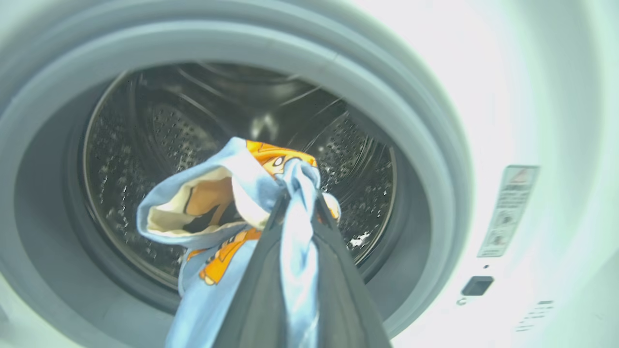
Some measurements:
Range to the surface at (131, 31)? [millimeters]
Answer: 91 mm
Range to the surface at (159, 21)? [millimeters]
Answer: 92 mm
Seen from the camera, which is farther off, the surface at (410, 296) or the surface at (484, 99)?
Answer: the surface at (410, 296)
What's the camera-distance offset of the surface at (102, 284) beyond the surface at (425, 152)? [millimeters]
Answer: 98 mm
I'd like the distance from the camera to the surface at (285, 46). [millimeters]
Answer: 102 mm
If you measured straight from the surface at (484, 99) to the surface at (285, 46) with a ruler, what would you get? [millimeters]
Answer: 104 mm
